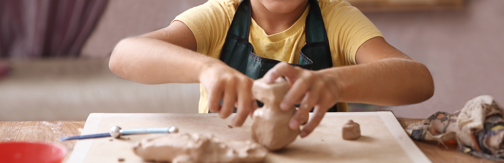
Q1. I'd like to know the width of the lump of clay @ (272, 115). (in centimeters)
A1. 5.3 centimeters

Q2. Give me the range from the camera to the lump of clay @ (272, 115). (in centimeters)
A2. 54.3 centimeters

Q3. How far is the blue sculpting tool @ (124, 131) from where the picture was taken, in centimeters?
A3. 60.3 centimeters

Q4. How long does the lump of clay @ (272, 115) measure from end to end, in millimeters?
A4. 82 millimeters

